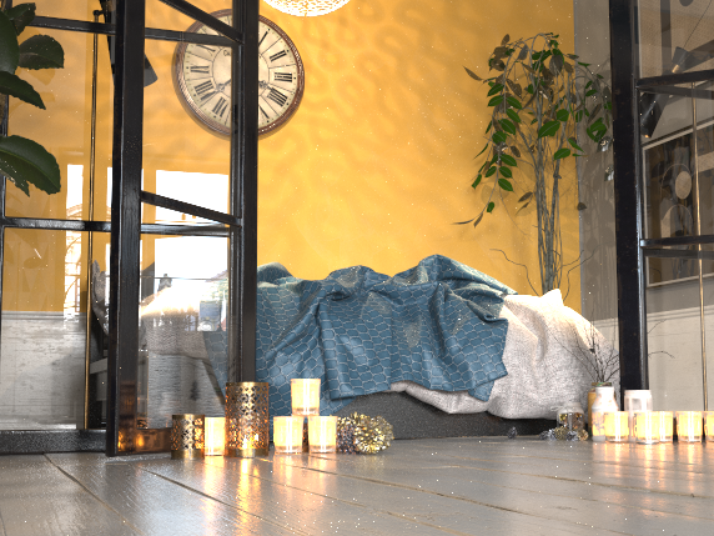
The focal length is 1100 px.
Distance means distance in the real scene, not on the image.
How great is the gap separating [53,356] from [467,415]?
1.57m

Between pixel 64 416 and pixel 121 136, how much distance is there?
0.84 meters

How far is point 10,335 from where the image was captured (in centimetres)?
307

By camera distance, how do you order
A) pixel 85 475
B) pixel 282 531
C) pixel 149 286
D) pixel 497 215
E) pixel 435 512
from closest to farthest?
1. pixel 282 531
2. pixel 435 512
3. pixel 85 475
4. pixel 149 286
5. pixel 497 215

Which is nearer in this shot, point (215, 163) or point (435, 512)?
point (435, 512)

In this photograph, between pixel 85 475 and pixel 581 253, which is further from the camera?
pixel 581 253

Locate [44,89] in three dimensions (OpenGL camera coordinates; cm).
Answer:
(-88, 50, -317)

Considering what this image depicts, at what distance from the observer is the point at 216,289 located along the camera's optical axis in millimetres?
3116

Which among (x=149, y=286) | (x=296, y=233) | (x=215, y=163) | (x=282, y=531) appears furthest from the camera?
(x=296, y=233)

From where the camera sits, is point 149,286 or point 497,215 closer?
point 149,286

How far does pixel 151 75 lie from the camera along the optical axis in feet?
9.50

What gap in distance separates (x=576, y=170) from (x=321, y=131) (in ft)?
5.37

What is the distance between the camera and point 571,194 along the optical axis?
6.72 meters

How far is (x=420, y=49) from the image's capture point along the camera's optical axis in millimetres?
6504

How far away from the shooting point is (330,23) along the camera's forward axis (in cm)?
634

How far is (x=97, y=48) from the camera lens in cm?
323

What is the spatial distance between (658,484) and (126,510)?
0.84m

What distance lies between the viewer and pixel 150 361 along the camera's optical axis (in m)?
2.82

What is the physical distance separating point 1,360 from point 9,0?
3.31ft

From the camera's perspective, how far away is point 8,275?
3084 mm

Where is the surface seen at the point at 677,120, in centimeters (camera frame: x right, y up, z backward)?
(108, 50, -368)

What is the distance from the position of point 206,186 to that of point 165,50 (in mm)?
388

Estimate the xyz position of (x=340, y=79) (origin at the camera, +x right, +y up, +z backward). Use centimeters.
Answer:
(-9, 108, -632)
